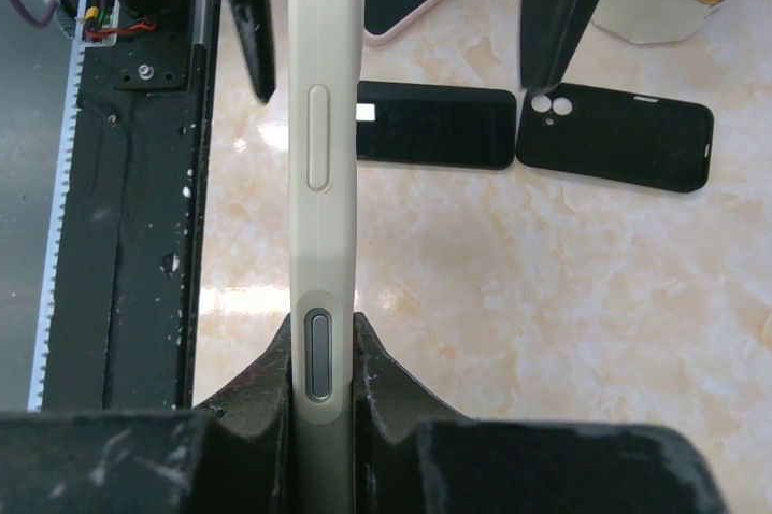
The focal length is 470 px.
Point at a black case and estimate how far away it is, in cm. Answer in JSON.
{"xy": [629, 138], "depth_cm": 38.6}
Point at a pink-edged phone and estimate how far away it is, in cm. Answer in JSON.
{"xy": [391, 24], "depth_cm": 41.5}
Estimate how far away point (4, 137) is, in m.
0.432
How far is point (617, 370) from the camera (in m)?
0.361
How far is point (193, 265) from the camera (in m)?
0.403
